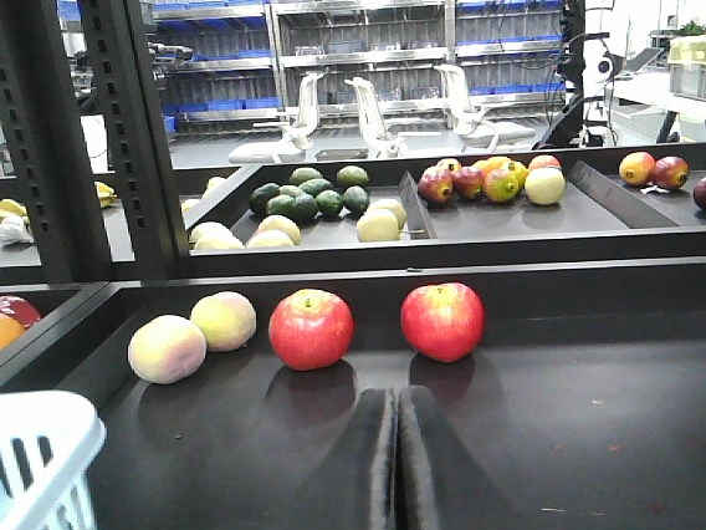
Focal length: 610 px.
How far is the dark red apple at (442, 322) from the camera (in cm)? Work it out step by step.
True size ~ 9.7 cm
Edges: (400, 322), (484, 322)
Apparent size = 484 - 400 = 84 px
Distance from the camera = focal length * true size / apparent size = 610 * 9.7 / 84 = 70.4 cm
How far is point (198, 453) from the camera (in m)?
0.592
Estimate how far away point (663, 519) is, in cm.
47.4
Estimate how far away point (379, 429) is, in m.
0.097
